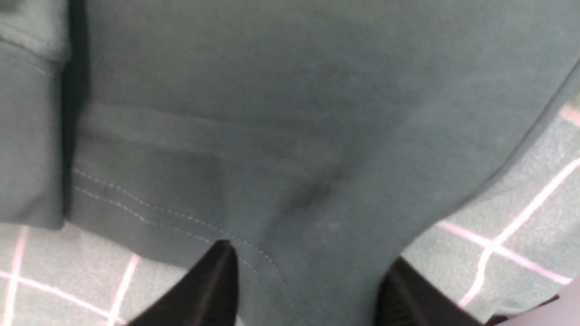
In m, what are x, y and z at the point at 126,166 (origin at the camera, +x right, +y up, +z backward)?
(-0.052, 0.001, -0.130)

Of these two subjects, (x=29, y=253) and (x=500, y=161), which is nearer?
(x=500, y=161)

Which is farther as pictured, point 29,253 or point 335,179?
point 29,253

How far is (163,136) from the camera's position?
0.123 m

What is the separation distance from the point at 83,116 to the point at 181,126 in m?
0.031

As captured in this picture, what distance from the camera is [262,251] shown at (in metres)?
0.130

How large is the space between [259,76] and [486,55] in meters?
0.057

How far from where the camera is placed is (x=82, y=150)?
0.130 meters

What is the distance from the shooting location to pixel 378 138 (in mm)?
112

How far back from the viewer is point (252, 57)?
108mm

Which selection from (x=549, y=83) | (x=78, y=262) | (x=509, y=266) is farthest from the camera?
(x=78, y=262)

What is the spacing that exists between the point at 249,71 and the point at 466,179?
2.55 inches

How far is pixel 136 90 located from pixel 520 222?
0.382 feet

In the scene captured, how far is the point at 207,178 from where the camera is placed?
127mm

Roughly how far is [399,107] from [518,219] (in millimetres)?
48

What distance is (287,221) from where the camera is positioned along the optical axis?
0.412 feet

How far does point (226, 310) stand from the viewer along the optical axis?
101mm

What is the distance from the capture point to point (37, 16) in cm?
10.8

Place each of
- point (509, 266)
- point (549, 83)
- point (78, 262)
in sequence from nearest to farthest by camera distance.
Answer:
point (549, 83), point (509, 266), point (78, 262)

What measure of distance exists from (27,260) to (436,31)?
0.520 feet

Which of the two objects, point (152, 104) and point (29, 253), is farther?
point (29, 253)

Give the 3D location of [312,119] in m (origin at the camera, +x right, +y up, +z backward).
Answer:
(0.006, 0.014, -0.115)

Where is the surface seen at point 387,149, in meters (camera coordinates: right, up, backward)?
(0.026, 0.005, -0.112)
